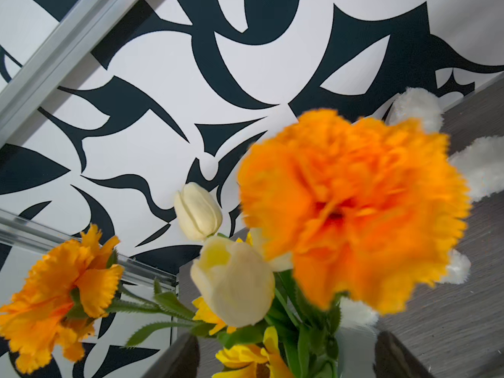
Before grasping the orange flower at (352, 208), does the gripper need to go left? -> no
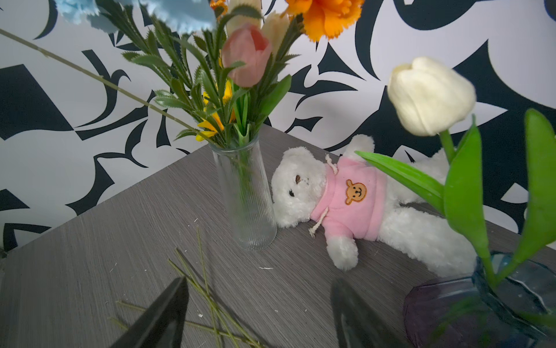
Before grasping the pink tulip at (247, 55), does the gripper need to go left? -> yes
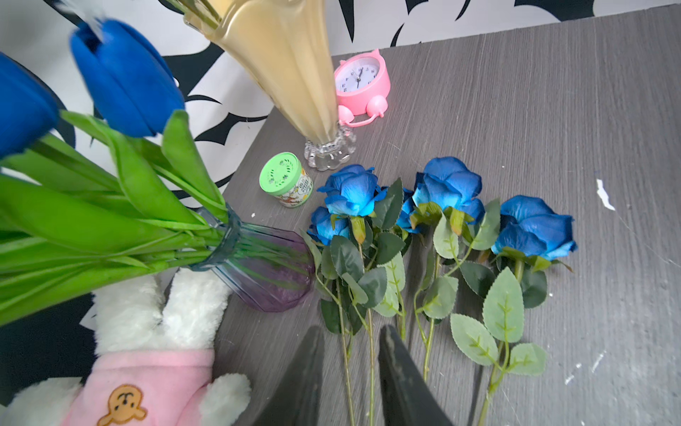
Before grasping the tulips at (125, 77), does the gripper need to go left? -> yes
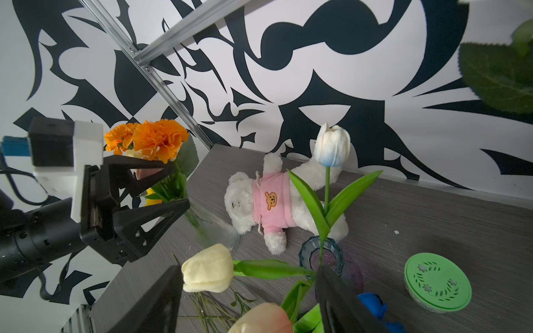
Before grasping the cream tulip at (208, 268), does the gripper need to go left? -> yes
